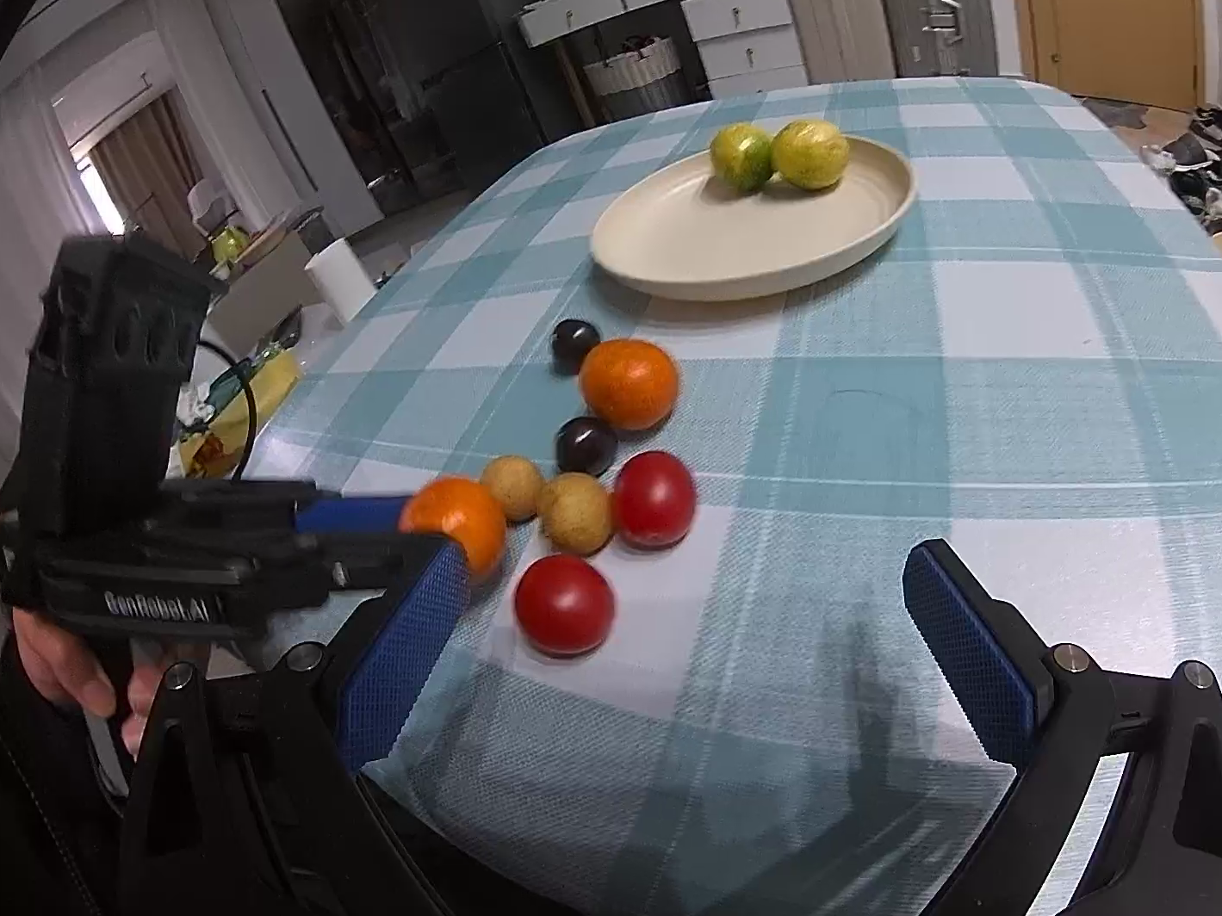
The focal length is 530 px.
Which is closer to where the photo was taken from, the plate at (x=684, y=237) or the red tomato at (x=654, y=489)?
red tomato
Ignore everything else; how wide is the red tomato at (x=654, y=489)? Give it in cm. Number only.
2.6
